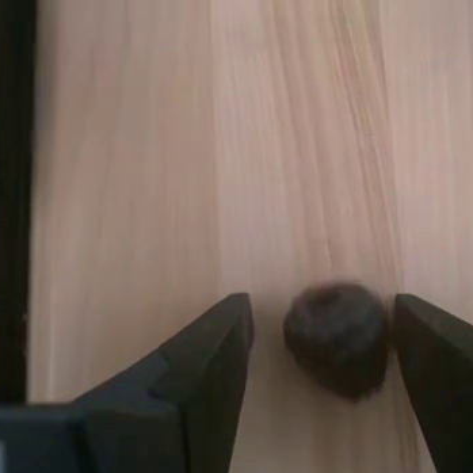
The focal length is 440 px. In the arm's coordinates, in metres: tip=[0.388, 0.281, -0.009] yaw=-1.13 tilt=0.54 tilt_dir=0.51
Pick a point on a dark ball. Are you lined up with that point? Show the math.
Dark ball: pixel (335, 324)
Going straight down, the gripper lands at: (329, 314)
Offset right in the image ≈ 0.000 m
Offset up in the image ≈ -0.002 m
Image right, in the arm's axes = (cos(yaw), sin(yaw)) = (cos(-1.13), sin(-1.13)) = (0.427, -0.904)
Image up, in the arm's axes = (-sin(yaw), cos(yaw)) = (0.904, 0.427)
Move = offset right · image right + offset up · image up = 0.000 · (0.427, -0.904) + (-0.002) · (0.904, 0.427) = (-0.002, -0.001) m
Goal = tip + move = (0.388, 0.281) + (-0.002, -0.001) = (0.386, 0.280) m
Distance to move = √((-0.002)² + (-0.001)²) = 0.002 m
Lined up (within 0.02 m)? 0.002 < 0.02, so yes
